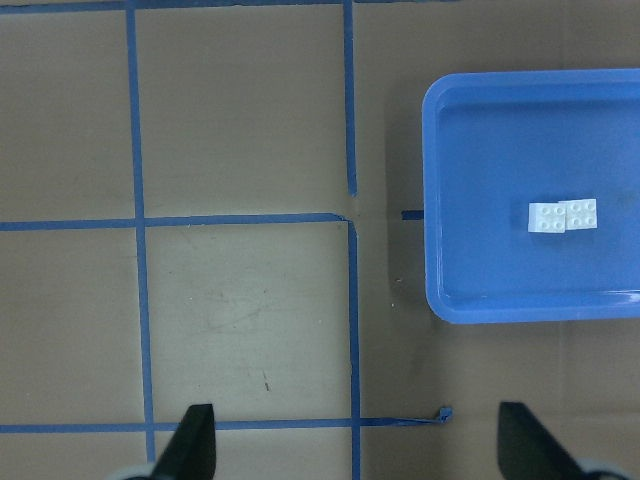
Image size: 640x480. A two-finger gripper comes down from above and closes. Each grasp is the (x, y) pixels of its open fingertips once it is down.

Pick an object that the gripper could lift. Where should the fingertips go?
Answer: [[557, 192], [561, 240]]

